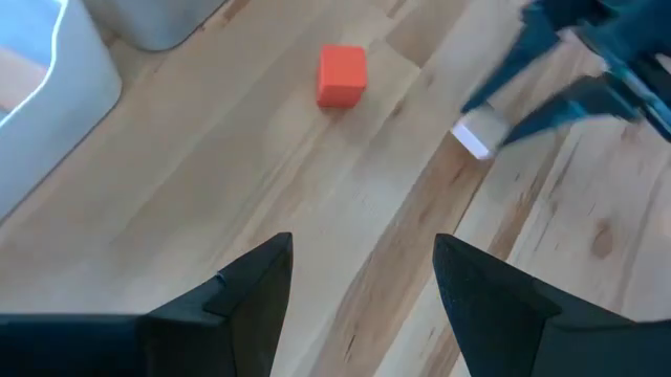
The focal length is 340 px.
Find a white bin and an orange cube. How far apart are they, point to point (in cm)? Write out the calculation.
White bin: at (85, 85), depth ≈ 18.2 cm
Orange cube: at (343, 78), depth ≈ 22.2 cm
Gap in the image plane ≈ 14.1 cm
Depth gap = 22.2 - 18.2 = 4.0 cm
Distance = √(gap in the image plane² + depth gap²) = √(14.1² + 4.0²) = 14.7 cm
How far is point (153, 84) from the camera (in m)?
0.227
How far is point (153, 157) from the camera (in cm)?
21.7
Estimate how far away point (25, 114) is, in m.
0.159
